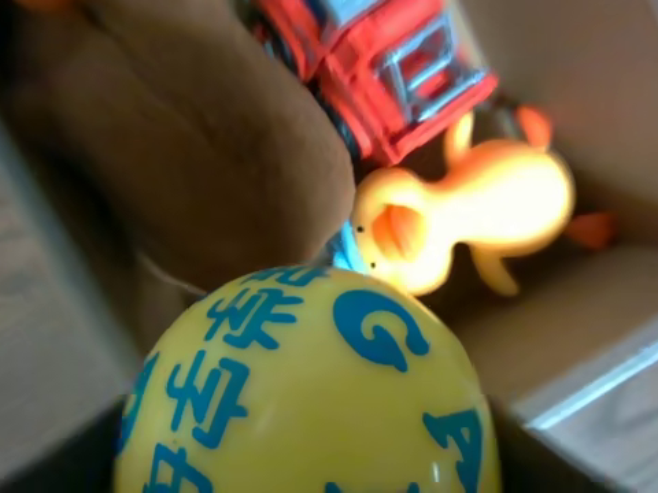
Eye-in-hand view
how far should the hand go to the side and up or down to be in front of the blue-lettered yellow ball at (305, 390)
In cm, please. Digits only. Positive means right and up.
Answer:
0.2, 2.9
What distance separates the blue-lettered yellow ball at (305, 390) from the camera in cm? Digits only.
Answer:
6.0
